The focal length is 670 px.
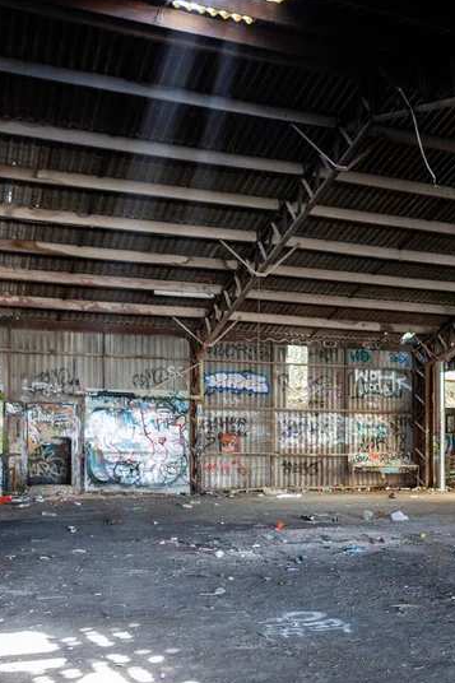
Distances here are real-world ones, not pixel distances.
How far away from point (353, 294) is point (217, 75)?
932 centimetres

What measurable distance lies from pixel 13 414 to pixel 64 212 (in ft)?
20.8

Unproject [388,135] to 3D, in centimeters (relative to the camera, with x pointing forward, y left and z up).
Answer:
(1139, -273, 349)

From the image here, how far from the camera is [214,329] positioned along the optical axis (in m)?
18.3

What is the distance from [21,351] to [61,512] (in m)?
5.28

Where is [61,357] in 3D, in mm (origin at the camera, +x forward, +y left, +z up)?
(18357, 4576, -442)

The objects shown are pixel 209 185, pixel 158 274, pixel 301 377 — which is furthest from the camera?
pixel 301 377

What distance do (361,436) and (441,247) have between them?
6.88 meters

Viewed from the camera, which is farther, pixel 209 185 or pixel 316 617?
pixel 209 185

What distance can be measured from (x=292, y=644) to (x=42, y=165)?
1013cm

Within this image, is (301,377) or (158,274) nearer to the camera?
(158,274)

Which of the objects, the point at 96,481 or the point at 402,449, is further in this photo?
the point at 402,449

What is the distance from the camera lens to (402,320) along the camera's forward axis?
20739 mm

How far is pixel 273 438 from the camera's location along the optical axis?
786 inches

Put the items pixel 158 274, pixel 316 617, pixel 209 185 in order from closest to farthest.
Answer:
1. pixel 316 617
2. pixel 209 185
3. pixel 158 274

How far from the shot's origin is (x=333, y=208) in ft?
47.6

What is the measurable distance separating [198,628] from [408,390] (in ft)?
56.2

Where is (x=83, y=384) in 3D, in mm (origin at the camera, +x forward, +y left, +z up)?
(18404, 3991, -1185)

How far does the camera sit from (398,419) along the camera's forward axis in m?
21.6

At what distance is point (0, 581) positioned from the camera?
768cm

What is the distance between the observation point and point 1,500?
1675 cm

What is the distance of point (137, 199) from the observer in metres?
13.9

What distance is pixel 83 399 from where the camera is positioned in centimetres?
1833
